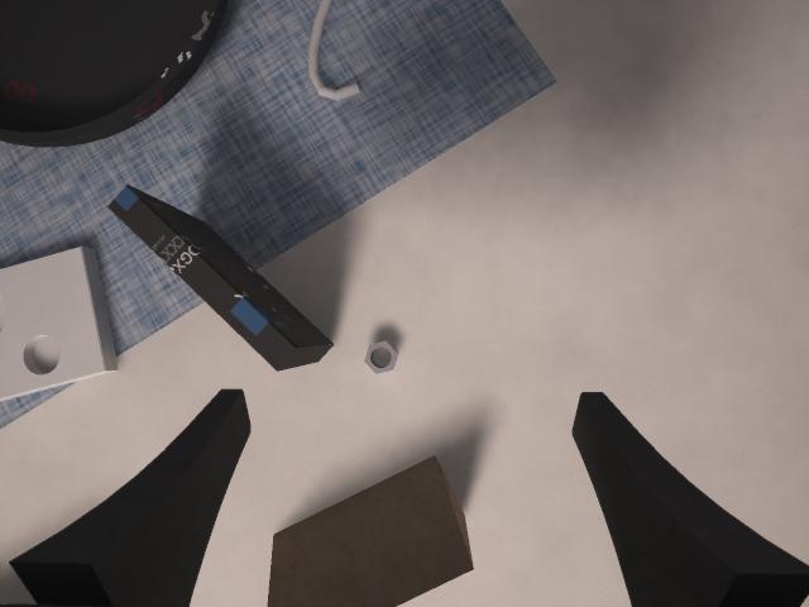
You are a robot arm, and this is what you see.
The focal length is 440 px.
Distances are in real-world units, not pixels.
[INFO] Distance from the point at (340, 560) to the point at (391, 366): 3 inches
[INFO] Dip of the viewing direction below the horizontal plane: 84 deg
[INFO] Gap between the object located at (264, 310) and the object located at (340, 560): 2 inches
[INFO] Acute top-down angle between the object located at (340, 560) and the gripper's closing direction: 27 deg
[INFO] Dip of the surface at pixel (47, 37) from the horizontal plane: 0 deg
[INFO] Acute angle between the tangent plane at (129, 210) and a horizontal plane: 0 deg
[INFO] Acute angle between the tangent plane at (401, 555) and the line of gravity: 33 deg
